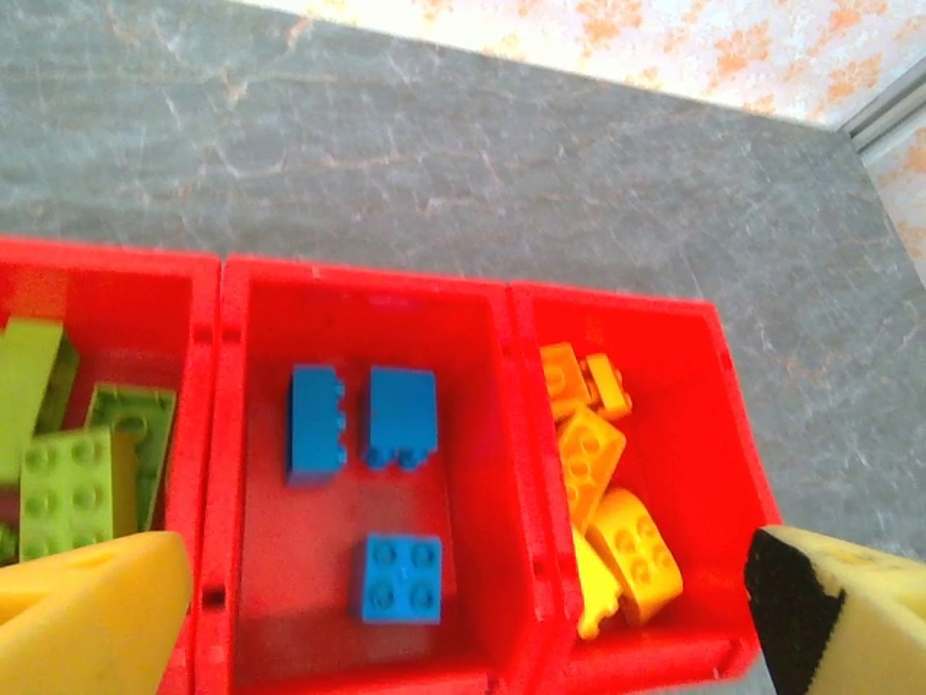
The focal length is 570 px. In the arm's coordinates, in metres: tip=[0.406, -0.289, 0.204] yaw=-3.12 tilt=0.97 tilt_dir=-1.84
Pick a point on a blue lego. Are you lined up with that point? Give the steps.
Blue lego: at (400, 565)
Going straight down, the gripper lands at: (307, 603)
Offset right in the image ≈ 0.030 m
Offset up in the image ≈ 0.013 m
Image right, in the arm's axes = (cos(yaw), sin(yaw)) = (cos(-3.12), sin(-3.12)) = (-1.000, -0.022)
Image up, in the arm's axes = (-sin(yaw), cos(yaw)) = (0.022, -1.000)
Move = offset right * image right + offset up * image up = 0.030 * (-1.000, -0.022) + 0.013 * (0.022, -1.000) = (-0.030, -0.014) m
New position = tip + move = (0.406, -0.289) + (-0.030, -0.014) = (0.376, -0.303) m
Length of the move = sqrt((-0.030)^2 + (-0.014)^2) = 0.033 m
Lined up (within 0.02 m)? 0.033 >= 0.02, so no
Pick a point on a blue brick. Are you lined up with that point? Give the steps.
Blue brick: at (316, 390)
Going straight down, the gripper lands at: (307, 603)
Offset right in the image ≈ -0.010 m
Offset up in the image ≈ 0.087 m
Image right, in the arm's axes = (cos(yaw), sin(yaw)) = (cos(-3.12), sin(-3.12)) = (-1.000, -0.022)
Image up, in the arm's axes = (-sin(yaw), cos(yaw)) = (0.022, -1.000)
Move = offset right * image right + offset up * image up = -0.010 * (-1.000, -0.022) + 0.087 * (0.022, -1.000) = (0.012, -0.087) m
New position = tip + move = (0.406, -0.289) + (0.012, -0.087) = (0.418, -0.376) m
Length of the move = sqrt(0.012^2 + (-0.087)^2) = 0.088 m
Lined up (within 0.02 m)? 0.088 >= 0.02, so no
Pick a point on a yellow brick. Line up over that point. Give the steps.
Yellow brick: at (625, 536)
Going straight down, the gripper lands at: (307, 603)
Offset right in the image ≈ 0.153 m
Offset up in the image ≈ 0.032 m
Image right, in the arm's axes = (cos(yaw), sin(yaw)) = (cos(-3.12), sin(-3.12)) = (-1.000, -0.022)
Image up, in the arm's axes = (-sin(yaw), cos(yaw)) = (0.022, -1.000)
Move = offset right * image right + offset up * image up = 0.153 * (-1.000, -0.022) + 0.032 * (0.022, -1.000) = (-0.152, -0.035) m
New position = tip + move = (0.406, -0.289) + (-0.152, -0.035) = (0.254, -0.324) m
Length of the move = sqrt((-0.152)^2 + (-0.035)^2) = 0.156 m
Already lined up (within 0.02 m)? 0.156 >= 0.02, so no
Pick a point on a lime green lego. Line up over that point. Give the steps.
Lime green lego: at (136, 411)
Going straight down, the gripper lands at: (307, 603)
Offset right in the image ≈ -0.081 m
Offset up in the image ≈ 0.073 m
Image right, in the arm's axes = (cos(yaw), sin(yaw)) = (cos(-3.12), sin(-3.12)) = (-1.000, -0.022)
Image up, in the arm's axes = (-sin(yaw), cos(yaw)) = (0.022, -1.000)
Move = offset right * image right + offset up * image up = -0.081 * (-1.000, -0.022) + 0.073 * (0.022, -1.000) = (0.083, -0.071) m
New position = tip + move = (0.406, -0.289) + (0.083, -0.071) = (0.489, -0.360) m
Length of the move = sqrt(0.083^2 + (-0.071)^2) = 0.109 m
Already lined up (within 0.02 m)? 0.109 >= 0.02, so no
